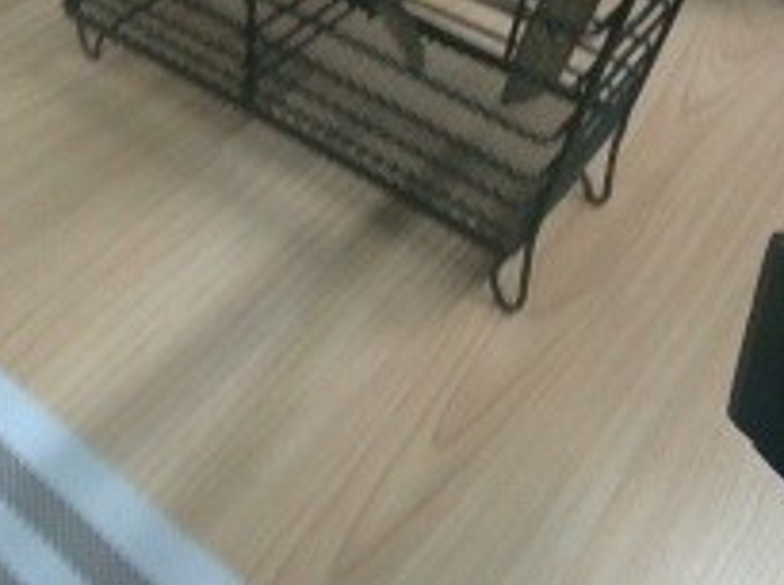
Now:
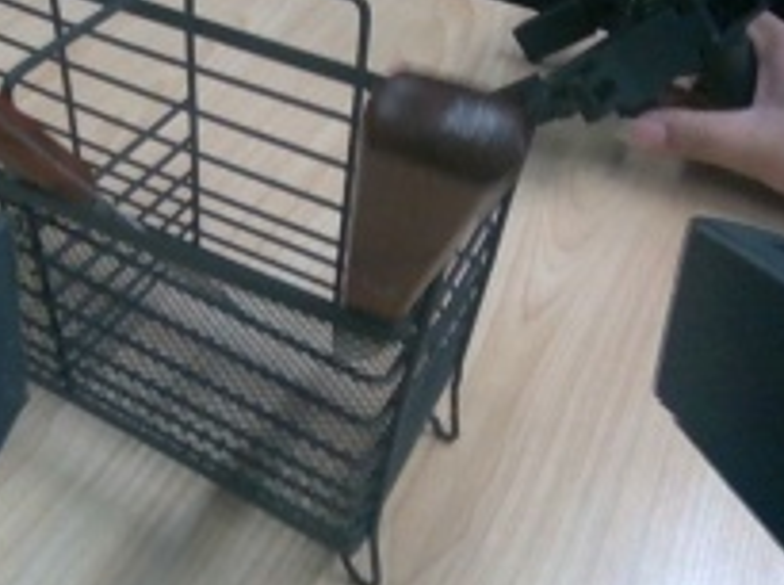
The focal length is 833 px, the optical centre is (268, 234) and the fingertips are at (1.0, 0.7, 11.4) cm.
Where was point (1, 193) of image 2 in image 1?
out of view
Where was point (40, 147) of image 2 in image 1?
out of view
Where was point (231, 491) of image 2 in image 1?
[402, 203]
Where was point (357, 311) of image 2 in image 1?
out of view
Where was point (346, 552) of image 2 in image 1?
[495, 275]
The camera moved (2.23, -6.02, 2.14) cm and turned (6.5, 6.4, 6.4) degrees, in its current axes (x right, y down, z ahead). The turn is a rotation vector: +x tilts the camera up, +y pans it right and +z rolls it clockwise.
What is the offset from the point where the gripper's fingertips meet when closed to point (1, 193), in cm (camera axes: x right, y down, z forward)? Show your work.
Same point in image 1: out of view, so can't triangulate
Estimated depth ≈ 20.2 cm
Right of the camera = (x − centre x) × depth / focal length = (1 − 268) × 20.2 / 833 = -6.5 cm
Down from the camera = (y − centre y) × depth / focal length = (193 − 234) × 20.2 / 833 = -1.0 cm
Offset = (right, down, depth) − fingertips = (-6.5, -1.0, 20.2) − (1.0, 0.7, 11.4) = (-7.5, -1.7, 8.8) cm
Between the fingers? no
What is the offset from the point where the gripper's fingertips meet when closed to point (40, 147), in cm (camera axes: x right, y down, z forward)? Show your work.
Same point in image 1: out of view, so can't triangulate
Estimated depth ≈ 18.3 cm
Right of the camera = (x − centre x) × depth / focal length = (40 − 268) × 18.3 / 833 = -5.0 cm
Down from the camera = (y − centre y) × depth / focal length = (147 − 234) × 18.3 / 833 = -1.9 cm
Offset = (right, down, depth) − fingertips = (-5.0, -1.9, 18.3) − (1.0, 0.7, 11.4) = (-6.0, -2.6, 6.9) cm
Between the fingers? no
